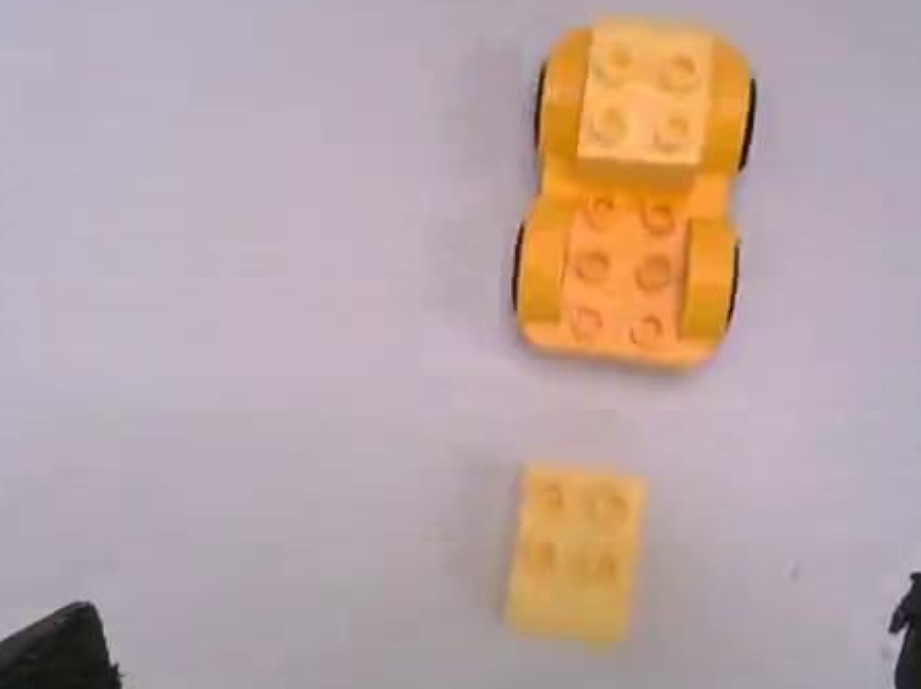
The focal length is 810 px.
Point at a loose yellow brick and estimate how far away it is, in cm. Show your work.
Location: (572, 555)
Endpoints: (565, 639), (586, 471)
Size in the image = sqrt((586 - 565)^2 + (639 - 471)^2) = 169 px
Actual size: about 4.3 cm
Distance from the camera = focal length * actual size / size in the image = 810 * 4.3 / 169 = 20.6 cm
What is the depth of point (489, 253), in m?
0.248
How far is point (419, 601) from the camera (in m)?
0.231
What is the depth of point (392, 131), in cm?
25.8
